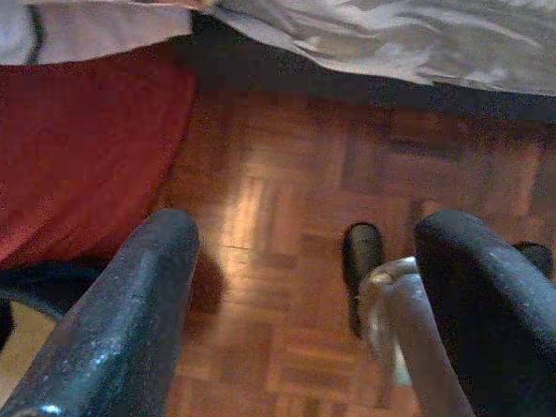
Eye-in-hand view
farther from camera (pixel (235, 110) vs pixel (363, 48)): Pixel (235, 110)
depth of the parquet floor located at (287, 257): 67 cm
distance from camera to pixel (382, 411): 67 cm
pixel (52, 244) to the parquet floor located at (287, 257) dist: 36 cm
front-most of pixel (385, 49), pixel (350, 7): Pixel (350, 7)
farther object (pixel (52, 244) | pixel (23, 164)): Pixel (52, 244)
